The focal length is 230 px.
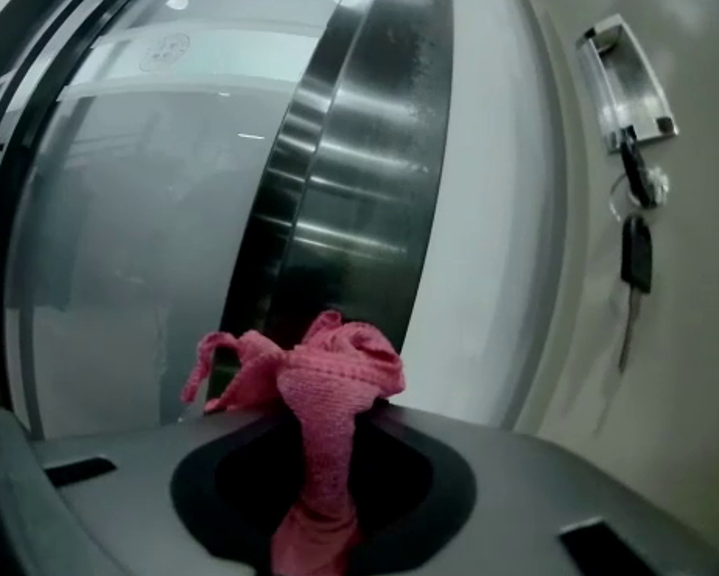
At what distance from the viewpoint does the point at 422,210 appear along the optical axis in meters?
0.142

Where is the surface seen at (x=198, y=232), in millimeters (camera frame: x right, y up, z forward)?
(-254, 88, 314)

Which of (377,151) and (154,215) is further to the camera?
(154,215)

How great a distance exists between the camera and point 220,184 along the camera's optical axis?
0.321 metres

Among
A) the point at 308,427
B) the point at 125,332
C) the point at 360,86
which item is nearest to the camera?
the point at 308,427

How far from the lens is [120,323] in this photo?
0.932ft

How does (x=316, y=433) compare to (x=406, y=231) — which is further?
(x=406, y=231)

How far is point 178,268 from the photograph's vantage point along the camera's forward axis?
1.010 feet

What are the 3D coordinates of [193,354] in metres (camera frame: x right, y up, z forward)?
(-0.260, -0.108, 0.311)

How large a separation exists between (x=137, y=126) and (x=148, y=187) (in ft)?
0.499

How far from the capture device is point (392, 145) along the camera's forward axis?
0.138 meters

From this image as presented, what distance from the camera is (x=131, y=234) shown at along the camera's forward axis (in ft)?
0.947

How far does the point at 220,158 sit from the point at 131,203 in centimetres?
18.6

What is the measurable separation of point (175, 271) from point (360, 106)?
35.6 centimetres

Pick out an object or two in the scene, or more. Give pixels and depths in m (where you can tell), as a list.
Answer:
- brushed-steel strip (355, 182): 0.135 m
- key (635, 254)
- cloth (319, 383)

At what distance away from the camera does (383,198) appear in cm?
13.8

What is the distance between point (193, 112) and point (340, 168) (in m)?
0.419

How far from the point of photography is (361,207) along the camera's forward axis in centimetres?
13.5
